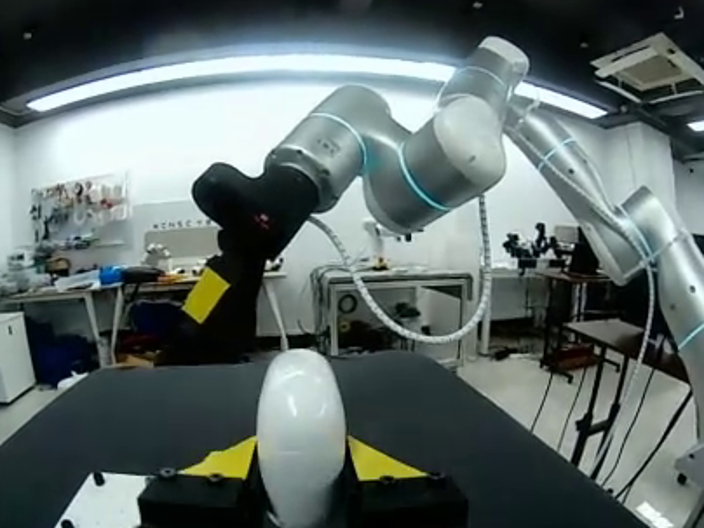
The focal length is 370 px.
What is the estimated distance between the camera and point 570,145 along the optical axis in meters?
0.56

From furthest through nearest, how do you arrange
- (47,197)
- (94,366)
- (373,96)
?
(47,197), (94,366), (373,96)

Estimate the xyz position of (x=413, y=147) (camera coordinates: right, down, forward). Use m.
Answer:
(0.068, -0.125, 0.378)

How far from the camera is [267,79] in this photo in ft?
9.96

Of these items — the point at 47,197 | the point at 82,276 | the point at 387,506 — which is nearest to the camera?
the point at 387,506

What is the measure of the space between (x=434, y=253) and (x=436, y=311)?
535 millimetres

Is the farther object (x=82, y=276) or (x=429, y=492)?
(x=82, y=276)

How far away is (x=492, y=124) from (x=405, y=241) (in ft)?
8.62

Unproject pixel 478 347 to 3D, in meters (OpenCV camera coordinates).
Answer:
(1.100, 0.692, 2.982)

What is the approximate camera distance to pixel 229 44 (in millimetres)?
2619

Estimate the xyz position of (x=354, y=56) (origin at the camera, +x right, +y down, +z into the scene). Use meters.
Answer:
(0.066, -1.675, 2.633)

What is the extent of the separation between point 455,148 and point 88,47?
11.049ft

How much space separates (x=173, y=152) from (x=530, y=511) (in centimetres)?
338.9

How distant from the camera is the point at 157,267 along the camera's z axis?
276.8 centimetres

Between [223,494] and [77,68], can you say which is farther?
[77,68]

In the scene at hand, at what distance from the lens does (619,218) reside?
0.50m

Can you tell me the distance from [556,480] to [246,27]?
10.946 feet

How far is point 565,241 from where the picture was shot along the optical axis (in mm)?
3426

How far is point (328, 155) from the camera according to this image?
1.255 feet

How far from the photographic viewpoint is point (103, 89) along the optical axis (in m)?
2.38

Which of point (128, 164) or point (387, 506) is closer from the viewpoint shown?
point (387, 506)

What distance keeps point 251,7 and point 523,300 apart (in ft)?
12.12

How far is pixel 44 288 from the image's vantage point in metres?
2.21
